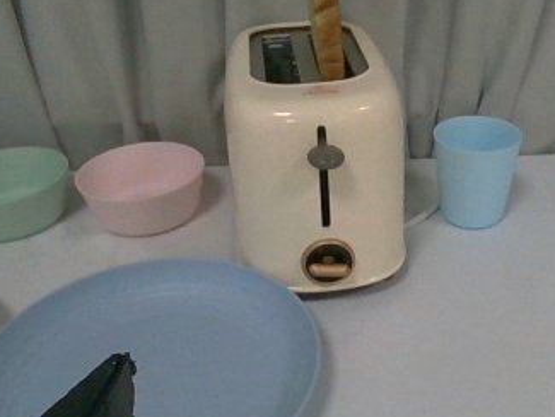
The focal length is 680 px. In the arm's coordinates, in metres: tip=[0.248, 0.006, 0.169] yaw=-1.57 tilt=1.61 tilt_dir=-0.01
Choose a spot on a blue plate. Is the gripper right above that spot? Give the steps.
Blue plate: pixel (222, 346)
Spot straight below the gripper: below the image
Offset right in the image ~ -0.092 m
Offset up in the image ~ 0.308 m
Image right, in the arm's axes = (cos(yaw), sin(yaw)) = (cos(-1.57), sin(-1.57)) = (0.001, -1.000)
Image up, in the arm's axes = (-sin(yaw), cos(yaw)) = (1.000, 0.001)
Move = offset right * image right + offset up * image up = -0.092 * (0.001, -1.000) + 0.308 * (1.000, 0.001) = (0.308, 0.092) m
New position = tip + move = (0.248, 0.006) + (0.308, 0.092) = (0.556, 0.098) m
Length of the move = sqrt(0.308**2 + 0.092**2) = 0.321 m
Lined up (within 0.02 m)? 0.321 >= 0.02, so no
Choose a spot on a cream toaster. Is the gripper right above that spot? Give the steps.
Cream toaster: pixel (315, 144)
Spot straight below the gripper: below the image
Offset right in the image ~ -0.021 m
Offset up in the image ~ 0.352 m
Image right, in the arm's axes = (cos(yaw), sin(yaw)) = (cos(-1.57), sin(-1.57)) = (0.001, -1.000)
Image up, in the arm's axes = (-sin(yaw), cos(yaw)) = (1.000, 0.001)
Move = offset right * image right + offset up * image up = -0.021 * (0.001, -1.000) + 0.352 * (1.000, 0.001) = (0.352, 0.021) m
New position = tip + move = (0.248, 0.006) + (0.352, 0.021) = (0.600, 0.027) m
Length of the move = sqrt(0.352**2 + 0.021**2) = 0.353 m
Lined up (within 0.02 m)? 0.353 >= 0.02, so no
